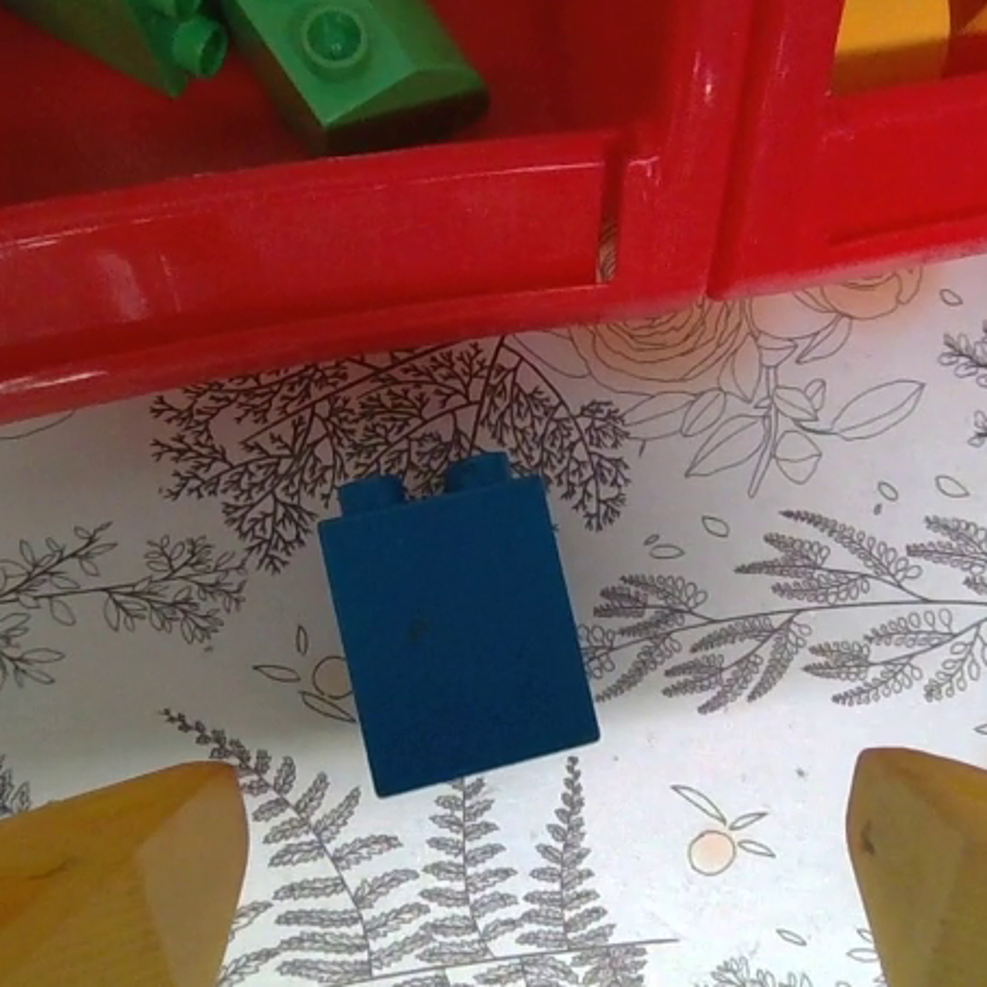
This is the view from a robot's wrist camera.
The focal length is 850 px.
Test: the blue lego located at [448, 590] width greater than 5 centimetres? No
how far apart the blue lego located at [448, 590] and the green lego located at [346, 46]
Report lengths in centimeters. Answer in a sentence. Measured point to point, the blue lego located at [448, 590] and the green lego located at [346, 46] are 7.8 centimetres apart.
